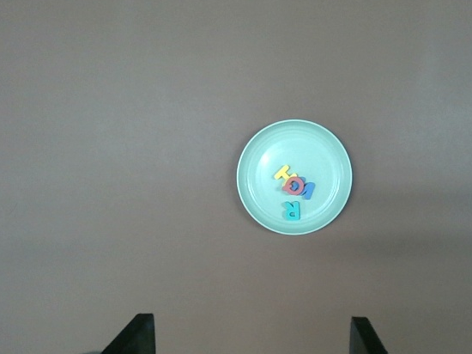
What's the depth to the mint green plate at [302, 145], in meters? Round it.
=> Around 0.59 m.
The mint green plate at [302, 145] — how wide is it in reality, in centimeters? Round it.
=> It's about 20 cm across.
